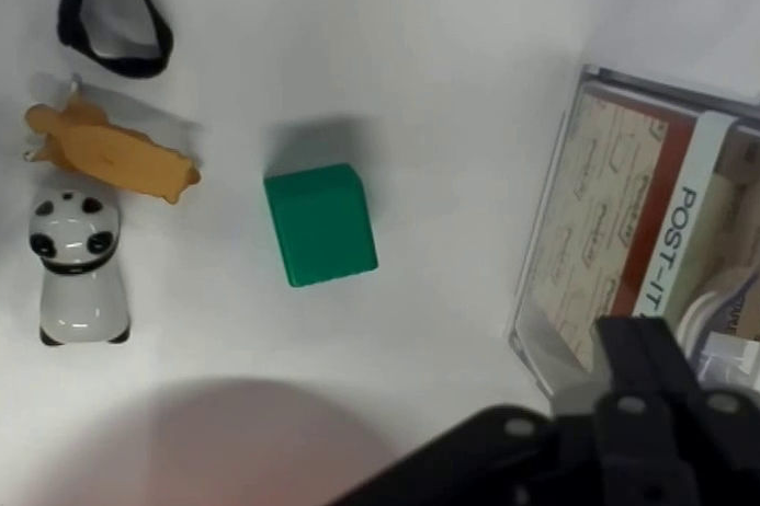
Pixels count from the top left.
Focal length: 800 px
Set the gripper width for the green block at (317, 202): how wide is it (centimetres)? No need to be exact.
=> The green block at (317, 202): about 3 cm.
